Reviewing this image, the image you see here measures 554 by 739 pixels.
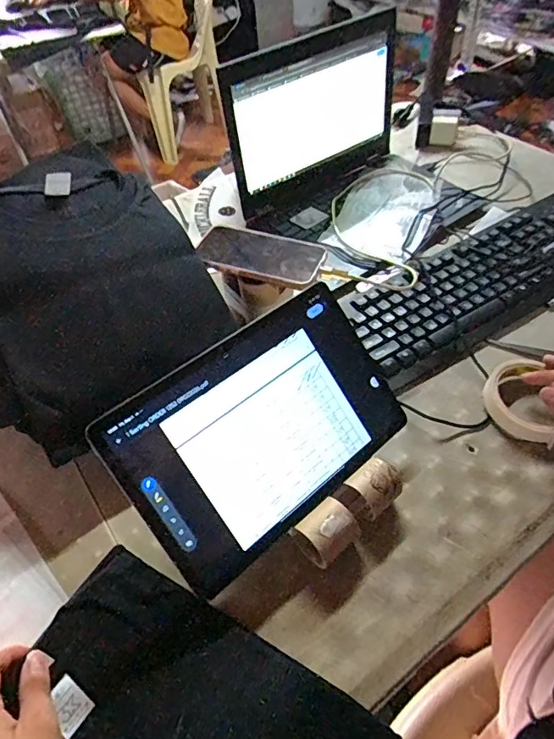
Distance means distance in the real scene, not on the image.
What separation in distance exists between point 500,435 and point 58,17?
8.117 ft

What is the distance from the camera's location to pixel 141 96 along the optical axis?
8.212 feet

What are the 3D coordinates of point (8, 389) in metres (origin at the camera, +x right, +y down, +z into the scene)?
(-0.249, 0.019, 0.450)

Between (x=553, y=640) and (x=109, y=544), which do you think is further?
(x=553, y=640)

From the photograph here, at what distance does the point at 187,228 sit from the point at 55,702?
63.9cm

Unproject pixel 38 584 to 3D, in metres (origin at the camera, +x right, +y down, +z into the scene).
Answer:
(-0.211, 0.190, 0.429)

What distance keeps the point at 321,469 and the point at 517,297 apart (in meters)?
0.365

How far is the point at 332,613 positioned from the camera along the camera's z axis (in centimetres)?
40.0

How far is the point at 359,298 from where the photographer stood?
0.622 m

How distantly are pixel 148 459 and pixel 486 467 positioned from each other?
1.074ft

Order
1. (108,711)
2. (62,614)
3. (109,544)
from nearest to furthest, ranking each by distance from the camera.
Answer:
(108,711)
(62,614)
(109,544)

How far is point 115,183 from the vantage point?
56.1cm

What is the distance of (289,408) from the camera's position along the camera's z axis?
434mm

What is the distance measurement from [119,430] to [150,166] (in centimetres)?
246.1

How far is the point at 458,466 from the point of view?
0.485m

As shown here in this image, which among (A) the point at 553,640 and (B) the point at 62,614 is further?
(A) the point at 553,640

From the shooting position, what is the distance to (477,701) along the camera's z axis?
609 millimetres

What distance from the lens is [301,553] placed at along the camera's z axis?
0.431 meters

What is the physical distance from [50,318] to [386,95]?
2.139 feet

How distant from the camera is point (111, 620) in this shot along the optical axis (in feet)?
1.284

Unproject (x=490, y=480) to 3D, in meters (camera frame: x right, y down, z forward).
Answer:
(0.208, 0.108, 0.473)

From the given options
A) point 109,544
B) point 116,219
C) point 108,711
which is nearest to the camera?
point 108,711

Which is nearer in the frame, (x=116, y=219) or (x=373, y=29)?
(x=116, y=219)
